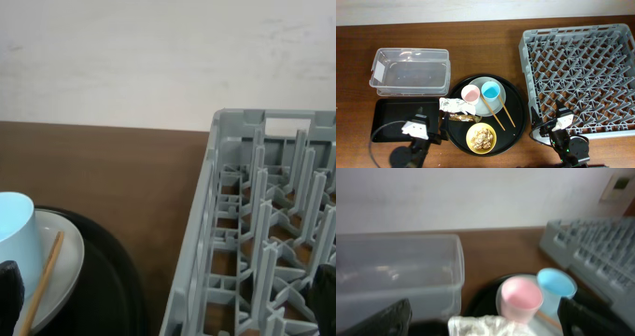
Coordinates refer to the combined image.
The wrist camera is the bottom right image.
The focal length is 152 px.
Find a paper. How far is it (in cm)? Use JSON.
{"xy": [481, 325], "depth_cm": 27.6}
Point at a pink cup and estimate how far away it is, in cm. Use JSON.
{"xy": [519, 298], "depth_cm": 29.9}
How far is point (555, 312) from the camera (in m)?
0.33
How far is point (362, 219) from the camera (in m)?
0.54
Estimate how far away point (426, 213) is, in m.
0.58
